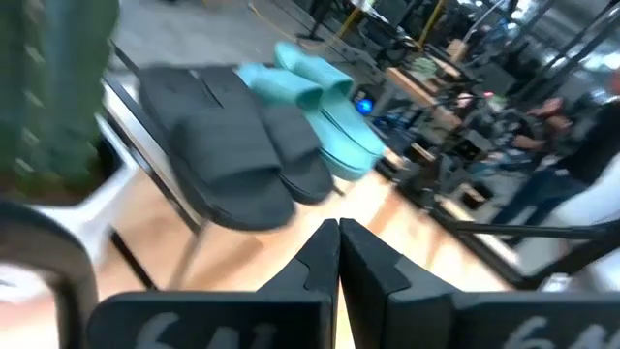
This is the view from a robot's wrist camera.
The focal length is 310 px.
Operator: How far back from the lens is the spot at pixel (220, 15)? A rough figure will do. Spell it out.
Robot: one hundred thirty-seven inches
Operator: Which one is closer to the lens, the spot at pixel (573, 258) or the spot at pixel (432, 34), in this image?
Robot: the spot at pixel (573, 258)
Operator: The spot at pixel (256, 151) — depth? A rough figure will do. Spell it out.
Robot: twelve inches
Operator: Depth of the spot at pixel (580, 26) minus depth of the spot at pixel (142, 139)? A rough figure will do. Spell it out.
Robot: one hundred eighteen inches
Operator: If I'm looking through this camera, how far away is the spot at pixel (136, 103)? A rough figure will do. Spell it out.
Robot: thirteen inches
